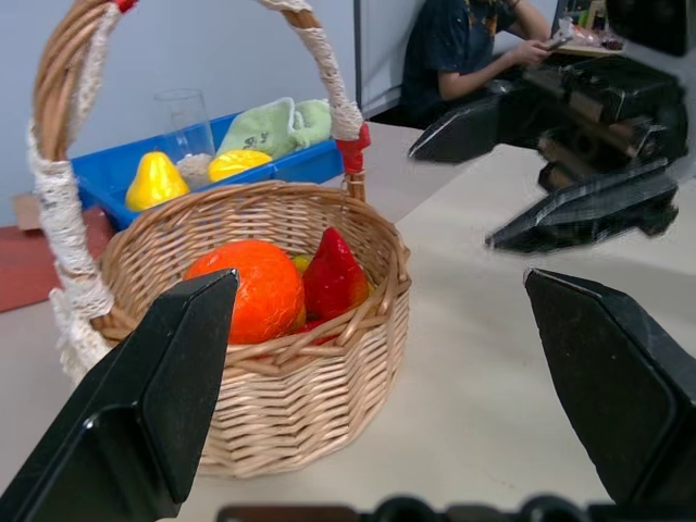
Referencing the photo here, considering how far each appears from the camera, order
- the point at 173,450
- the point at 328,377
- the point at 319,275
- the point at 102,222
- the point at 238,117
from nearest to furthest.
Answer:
the point at 173,450 → the point at 328,377 → the point at 319,275 → the point at 102,222 → the point at 238,117

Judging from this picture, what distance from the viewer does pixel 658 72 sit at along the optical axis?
6.57 inches

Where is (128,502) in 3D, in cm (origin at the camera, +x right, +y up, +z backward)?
(-3.1, -3.5, -6.0)

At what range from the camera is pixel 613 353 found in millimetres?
71

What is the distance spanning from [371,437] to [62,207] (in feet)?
0.70

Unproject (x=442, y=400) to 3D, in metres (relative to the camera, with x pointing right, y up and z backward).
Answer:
(0.065, -0.096, -0.294)

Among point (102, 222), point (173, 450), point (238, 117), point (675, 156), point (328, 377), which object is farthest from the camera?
point (238, 117)

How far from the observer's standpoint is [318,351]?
210 mm

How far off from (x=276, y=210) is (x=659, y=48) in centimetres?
26.7

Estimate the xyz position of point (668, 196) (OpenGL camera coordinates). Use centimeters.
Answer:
(11.7, 2.4, -15.4)

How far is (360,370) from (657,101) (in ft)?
0.60

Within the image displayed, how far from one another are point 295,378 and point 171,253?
0.17 m

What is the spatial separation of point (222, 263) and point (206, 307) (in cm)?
16.5

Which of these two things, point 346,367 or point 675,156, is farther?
point 346,367

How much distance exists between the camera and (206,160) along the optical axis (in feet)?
1.98

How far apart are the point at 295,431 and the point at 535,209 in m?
0.17

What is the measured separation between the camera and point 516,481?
0.800 feet

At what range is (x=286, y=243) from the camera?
37.9cm

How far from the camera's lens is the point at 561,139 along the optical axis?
7.83 inches

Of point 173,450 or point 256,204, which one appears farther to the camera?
point 256,204

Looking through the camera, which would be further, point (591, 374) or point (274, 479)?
point (274, 479)

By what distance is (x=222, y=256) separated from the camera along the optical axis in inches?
9.73

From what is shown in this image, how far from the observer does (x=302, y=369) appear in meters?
0.21
